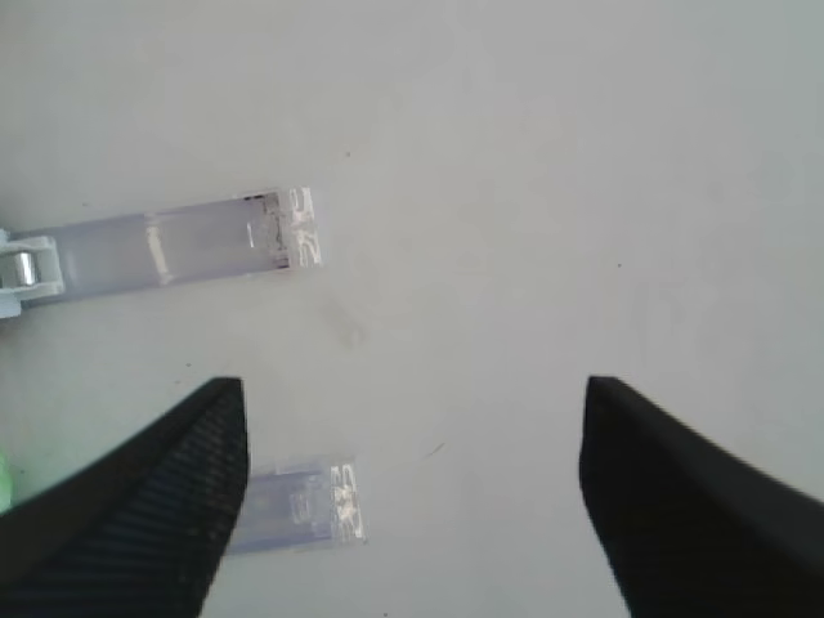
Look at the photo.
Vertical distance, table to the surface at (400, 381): 0 centimetres
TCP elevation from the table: 16 centimetres
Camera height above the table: 28 centimetres
